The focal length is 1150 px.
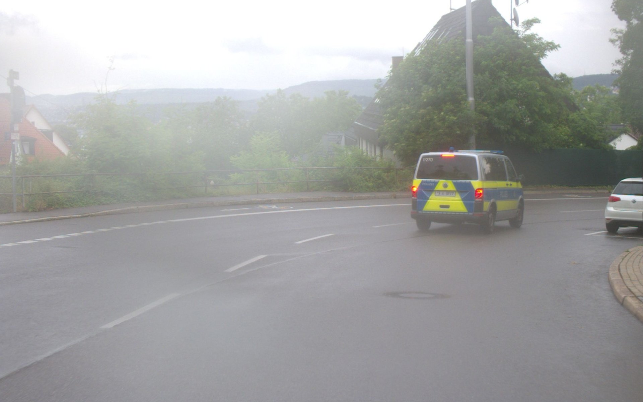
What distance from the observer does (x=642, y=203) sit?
29.0 meters

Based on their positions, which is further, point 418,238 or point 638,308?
point 418,238

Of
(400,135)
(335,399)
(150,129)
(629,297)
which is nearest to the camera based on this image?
(335,399)

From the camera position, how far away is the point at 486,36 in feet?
172

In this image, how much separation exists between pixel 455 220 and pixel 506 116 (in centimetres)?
2177

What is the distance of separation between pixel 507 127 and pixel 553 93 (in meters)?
3.83

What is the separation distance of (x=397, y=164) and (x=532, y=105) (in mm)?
7153

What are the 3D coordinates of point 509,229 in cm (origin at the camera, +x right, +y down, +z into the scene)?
(516, 89, 3121)

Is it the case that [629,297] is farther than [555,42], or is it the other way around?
[555,42]

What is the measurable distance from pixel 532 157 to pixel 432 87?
5510 mm

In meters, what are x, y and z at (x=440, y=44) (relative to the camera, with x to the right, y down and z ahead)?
(5.46, -6.82, 51.58)

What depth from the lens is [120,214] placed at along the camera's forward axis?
2921 centimetres

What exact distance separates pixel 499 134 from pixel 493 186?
21.8 m

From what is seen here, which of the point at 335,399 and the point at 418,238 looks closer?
the point at 335,399

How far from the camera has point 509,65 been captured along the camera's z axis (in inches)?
1923

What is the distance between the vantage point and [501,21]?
2132 inches

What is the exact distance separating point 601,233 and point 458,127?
1610cm

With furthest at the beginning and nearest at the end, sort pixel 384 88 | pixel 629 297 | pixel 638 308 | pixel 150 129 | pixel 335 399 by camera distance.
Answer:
pixel 384 88, pixel 150 129, pixel 629 297, pixel 638 308, pixel 335 399

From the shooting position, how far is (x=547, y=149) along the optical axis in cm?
5060

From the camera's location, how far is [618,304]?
14.5 meters

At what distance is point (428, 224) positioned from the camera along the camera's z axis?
2713 cm

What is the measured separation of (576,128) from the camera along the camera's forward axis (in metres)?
54.7

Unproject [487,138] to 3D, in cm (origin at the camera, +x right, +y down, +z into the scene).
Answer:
(700, -240, 4774)
